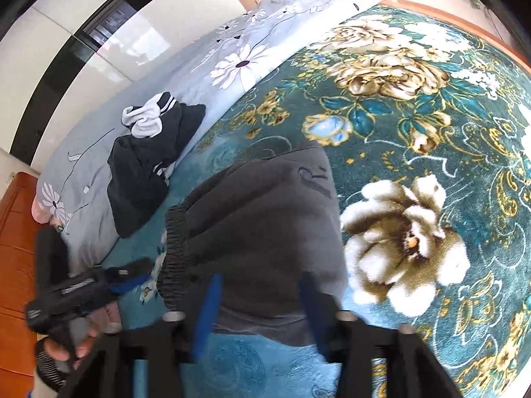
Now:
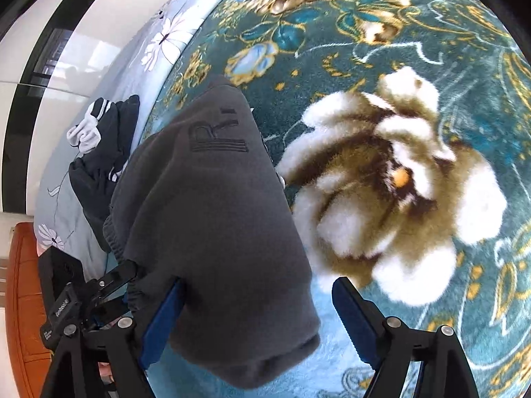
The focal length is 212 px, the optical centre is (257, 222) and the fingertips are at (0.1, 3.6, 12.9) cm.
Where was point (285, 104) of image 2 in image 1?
[352, 176]
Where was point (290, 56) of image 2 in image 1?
[361, 139]
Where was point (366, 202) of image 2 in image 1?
[391, 253]
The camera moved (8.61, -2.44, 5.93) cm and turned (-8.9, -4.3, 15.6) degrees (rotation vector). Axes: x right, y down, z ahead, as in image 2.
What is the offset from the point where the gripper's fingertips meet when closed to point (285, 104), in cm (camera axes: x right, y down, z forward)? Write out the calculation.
In image 1: (352, 176)
Lens distortion: too large to triangulate
Depth by eye ≈ 15.7 cm
Right of the camera ≈ 2.3 cm
Down from the camera ≈ -9.9 cm
From the fingertips = (right, down, depth) - fingertips = (2.3, -9.9, 15.7) - (0.1, 3.6, 12.9) = (2.2, -13.5, 2.8) cm
Between the fingers? no
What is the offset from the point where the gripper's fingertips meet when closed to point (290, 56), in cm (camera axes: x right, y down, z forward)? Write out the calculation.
In image 1: (361, 139)
Lens distortion: too large to triangulate
Depth by eye ≈ 15.5 cm
Right of the camera ≈ 3.2 cm
Down from the camera ≈ -16.0 cm
From the fingertips = (right, down, depth) - fingertips = (3.2, -16.0, 15.5) - (0.1, 3.6, 12.9) = (3.1, -19.6, 2.6) cm
Between the fingers? no
